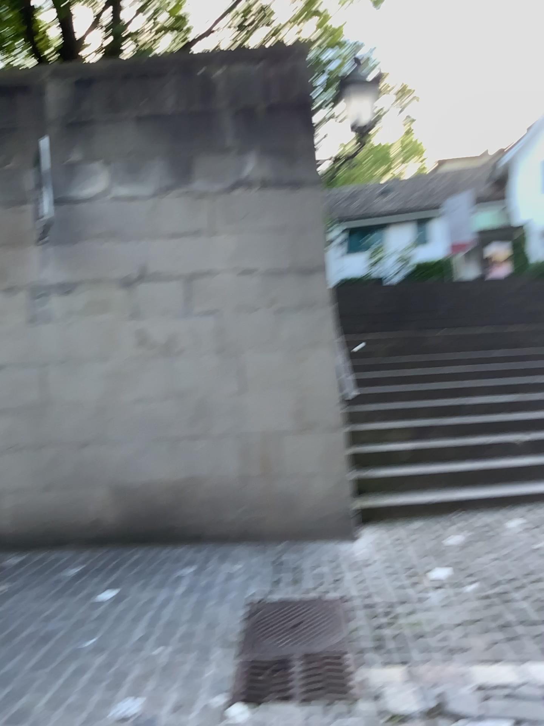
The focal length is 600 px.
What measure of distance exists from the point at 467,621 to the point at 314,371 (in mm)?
1857

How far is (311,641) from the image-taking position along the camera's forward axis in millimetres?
2789

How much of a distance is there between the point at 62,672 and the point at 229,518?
170 centimetres

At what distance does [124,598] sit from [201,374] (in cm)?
154

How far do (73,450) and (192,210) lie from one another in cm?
190

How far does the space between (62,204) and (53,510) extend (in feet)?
7.14

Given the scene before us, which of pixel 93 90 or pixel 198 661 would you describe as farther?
pixel 93 90

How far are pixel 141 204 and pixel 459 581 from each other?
126 inches

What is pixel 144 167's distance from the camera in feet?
14.1

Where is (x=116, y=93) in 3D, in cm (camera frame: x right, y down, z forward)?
(-111, -188, 434)

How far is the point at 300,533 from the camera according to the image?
4168 millimetres

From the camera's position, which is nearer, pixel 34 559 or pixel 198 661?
pixel 198 661

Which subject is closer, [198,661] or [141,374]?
[198,661]

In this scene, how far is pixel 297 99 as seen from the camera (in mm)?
4270

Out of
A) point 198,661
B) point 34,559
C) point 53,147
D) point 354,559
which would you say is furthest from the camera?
point 53,147

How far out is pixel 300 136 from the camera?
4258mm

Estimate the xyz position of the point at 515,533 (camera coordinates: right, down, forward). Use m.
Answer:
(1.64, 1.19, 4.04)

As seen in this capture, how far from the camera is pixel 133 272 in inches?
168

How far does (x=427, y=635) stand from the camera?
278 centimetres

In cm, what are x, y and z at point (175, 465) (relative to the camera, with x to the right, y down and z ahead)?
(-67, 77, 421)

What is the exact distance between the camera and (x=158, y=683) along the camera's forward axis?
249 centimetres

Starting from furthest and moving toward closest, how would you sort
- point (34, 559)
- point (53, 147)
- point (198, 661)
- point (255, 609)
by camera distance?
1. point (53, 147)
2. point (34, 559)
3. point (255, 609)
4. point (198, 661)

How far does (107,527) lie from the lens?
4211 millimetres
